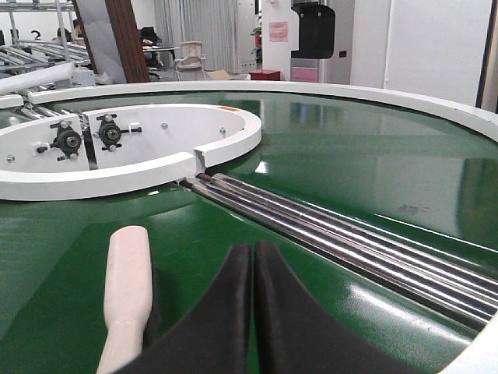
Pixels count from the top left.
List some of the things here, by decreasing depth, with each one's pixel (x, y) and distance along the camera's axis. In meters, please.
1. white curved rail: [6, 101]; 1.381 m
2. white curved rail: [176, 142]; 1.154 m
3. black metal valve: [109, 132]; 1.093 m
4. black metal valve: [67, 139]; 1.009 m
5. white curved rail: [485, 122]; 0.857 m
6. metal rod: [471, 281]; 0.397 m
7. metal rod: [474, 311]; 0.359 m
8. beige plastic handle: [128, 284]; 0.314 m

